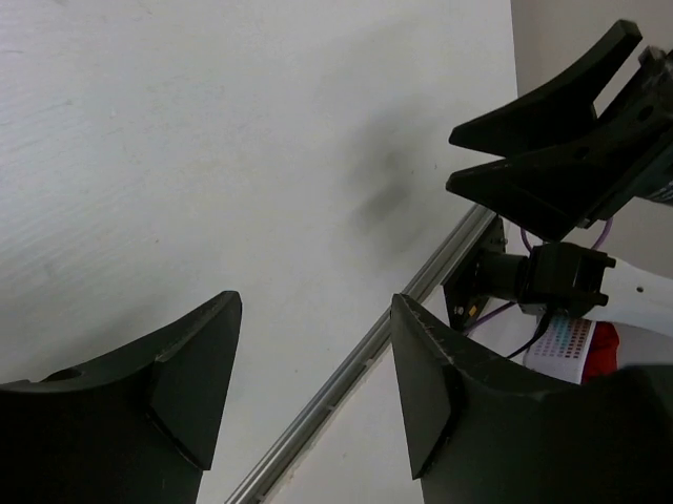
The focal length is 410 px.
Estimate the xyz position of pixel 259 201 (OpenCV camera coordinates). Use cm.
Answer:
(-4.7, -3.7, 27.8)

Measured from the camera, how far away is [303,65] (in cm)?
29.2

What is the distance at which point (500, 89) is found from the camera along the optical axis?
22.57 inches

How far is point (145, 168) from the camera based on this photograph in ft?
0.71

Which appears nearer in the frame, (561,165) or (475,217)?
(561,165)

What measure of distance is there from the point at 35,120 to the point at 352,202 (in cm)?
23.1

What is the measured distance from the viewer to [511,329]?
73.9 cm

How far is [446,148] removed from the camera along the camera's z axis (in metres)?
0.47

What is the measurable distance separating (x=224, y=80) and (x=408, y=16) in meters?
0.23

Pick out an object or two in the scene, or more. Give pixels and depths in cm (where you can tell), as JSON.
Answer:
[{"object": "metal rail", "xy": [348, 378], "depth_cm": 38.2}, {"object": "black mount", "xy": [477, 284], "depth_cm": 54.6}, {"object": "purple cable", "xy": [494, 312]}]

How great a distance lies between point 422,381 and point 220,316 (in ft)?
0.20

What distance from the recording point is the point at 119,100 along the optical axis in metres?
0.20

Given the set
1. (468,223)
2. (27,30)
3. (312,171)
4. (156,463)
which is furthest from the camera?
(468,223)

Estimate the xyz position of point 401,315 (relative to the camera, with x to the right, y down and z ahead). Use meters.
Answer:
(0.022, 0.018, 0.126)

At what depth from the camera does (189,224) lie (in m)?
0.24

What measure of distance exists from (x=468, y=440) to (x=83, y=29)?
0.23 meters

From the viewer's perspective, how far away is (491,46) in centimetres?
53.2

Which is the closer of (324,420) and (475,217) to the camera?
(324,420)
